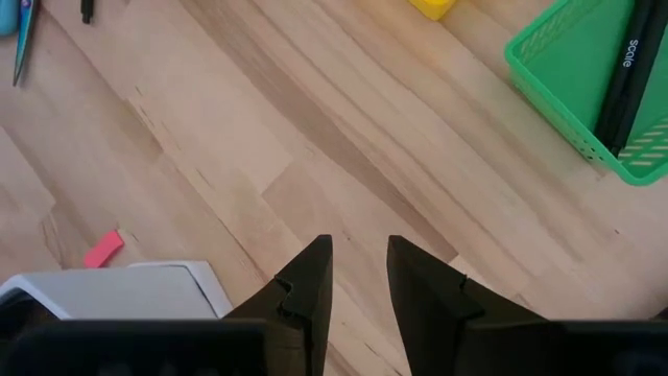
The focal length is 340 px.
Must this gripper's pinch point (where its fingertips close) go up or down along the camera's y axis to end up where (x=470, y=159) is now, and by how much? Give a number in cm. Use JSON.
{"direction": "up", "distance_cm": 4.2}

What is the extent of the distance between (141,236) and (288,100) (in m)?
0.203

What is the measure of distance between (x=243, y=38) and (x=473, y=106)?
0.696ft

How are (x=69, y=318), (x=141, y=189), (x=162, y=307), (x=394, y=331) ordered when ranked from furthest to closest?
(x=141, y=189) > (x=394, y=331) > (x=162, y=307) > (x=69, y=318)

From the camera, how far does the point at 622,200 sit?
0.789 feet

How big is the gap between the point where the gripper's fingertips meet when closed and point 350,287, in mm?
191

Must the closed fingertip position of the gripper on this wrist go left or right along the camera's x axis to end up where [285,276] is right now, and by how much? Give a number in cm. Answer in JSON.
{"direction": "left", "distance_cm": 2.1}

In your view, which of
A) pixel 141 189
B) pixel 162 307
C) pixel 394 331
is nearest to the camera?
pixel 162 307

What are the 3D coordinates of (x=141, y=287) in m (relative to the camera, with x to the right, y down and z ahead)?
(-0.140, 0.073, 0.250)

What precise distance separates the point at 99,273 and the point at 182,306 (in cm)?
6.4

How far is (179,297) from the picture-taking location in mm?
271

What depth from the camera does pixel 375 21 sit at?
283 millimetres

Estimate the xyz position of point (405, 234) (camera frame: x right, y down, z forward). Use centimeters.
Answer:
(6.2, 3.7, 27.7)

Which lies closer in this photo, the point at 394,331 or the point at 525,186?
the point at 525,186

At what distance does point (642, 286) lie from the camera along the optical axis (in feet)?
0.779

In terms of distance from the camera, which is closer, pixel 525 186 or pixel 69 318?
pixel 69 318

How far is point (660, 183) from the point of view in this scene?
235 mm

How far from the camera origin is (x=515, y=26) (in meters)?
0.257

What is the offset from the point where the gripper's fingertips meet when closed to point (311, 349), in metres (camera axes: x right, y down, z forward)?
(-0.014, 0.011, -0.047)

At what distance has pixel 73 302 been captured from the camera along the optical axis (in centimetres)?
20.1

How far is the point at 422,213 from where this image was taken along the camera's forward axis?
0.274m

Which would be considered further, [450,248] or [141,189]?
[141,189]

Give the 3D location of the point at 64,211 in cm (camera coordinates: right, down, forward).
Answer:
(-29.1, 2.4, 36.6)

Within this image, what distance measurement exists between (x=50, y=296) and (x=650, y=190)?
0.396 metres

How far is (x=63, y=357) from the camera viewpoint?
3.6cm

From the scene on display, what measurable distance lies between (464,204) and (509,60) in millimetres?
110

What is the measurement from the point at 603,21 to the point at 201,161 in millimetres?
342
